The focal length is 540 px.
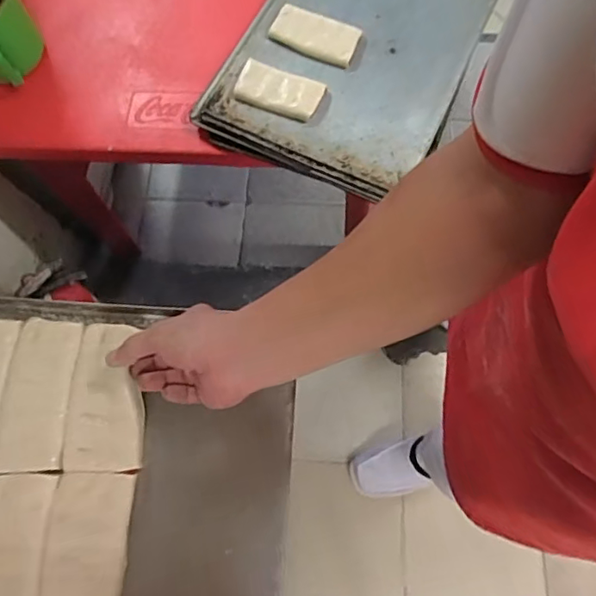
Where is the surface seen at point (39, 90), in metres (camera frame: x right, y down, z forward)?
(-0.432, -0.349, 0.850)

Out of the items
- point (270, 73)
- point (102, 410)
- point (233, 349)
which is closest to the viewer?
point (233, 349)

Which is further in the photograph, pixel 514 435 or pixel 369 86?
pixel 369 86

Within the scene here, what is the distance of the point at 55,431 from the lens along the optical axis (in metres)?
0.54

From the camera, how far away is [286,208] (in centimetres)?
155.5

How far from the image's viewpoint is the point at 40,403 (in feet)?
1.78

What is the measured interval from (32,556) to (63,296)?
0.63 m

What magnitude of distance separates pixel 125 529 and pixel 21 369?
18.2 centimetres

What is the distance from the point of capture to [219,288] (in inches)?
58.86

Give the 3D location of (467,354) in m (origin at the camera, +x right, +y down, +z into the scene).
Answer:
(0.187, 0.056, 0.616)

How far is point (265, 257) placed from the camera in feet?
4.97

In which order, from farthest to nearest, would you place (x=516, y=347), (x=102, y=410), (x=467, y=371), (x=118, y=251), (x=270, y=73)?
(x=118, y=251), (x=270, y=73), (x=467, y=371), (x=102, y=410), (x=516, y=347)

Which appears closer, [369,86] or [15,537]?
[15,537]

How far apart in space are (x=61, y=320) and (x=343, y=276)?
0.34m

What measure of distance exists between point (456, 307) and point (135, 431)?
33.0cm

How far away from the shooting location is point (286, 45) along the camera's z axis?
818mm

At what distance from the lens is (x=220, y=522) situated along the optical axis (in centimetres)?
54.5

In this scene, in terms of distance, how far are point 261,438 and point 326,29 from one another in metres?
0.62

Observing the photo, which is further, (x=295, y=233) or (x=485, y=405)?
(x=295, y=233)

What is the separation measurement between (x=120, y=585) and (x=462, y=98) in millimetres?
724

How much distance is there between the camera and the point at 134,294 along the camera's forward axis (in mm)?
1456

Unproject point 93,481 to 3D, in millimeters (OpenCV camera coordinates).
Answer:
(-187, 161, 531)

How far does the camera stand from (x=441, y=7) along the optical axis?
2.716 feet
